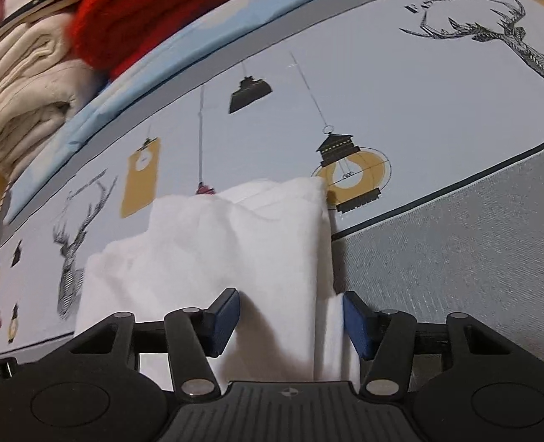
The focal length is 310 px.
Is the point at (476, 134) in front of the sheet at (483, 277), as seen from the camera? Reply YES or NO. NO
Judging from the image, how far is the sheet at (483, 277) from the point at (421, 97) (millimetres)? 167
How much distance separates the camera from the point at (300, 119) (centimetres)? 29.5
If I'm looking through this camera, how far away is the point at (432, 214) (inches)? 7.6
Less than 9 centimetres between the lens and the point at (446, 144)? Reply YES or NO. NO
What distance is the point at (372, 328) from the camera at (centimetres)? 9.3
